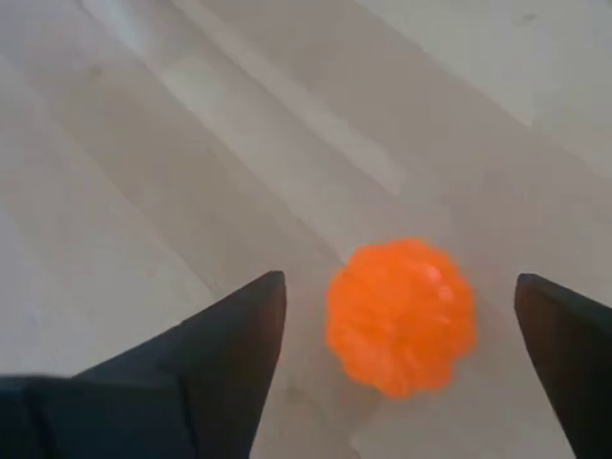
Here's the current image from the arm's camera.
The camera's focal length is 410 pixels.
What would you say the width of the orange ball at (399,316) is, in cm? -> 5.1 cm.
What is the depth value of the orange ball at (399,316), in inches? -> 5.2 in.
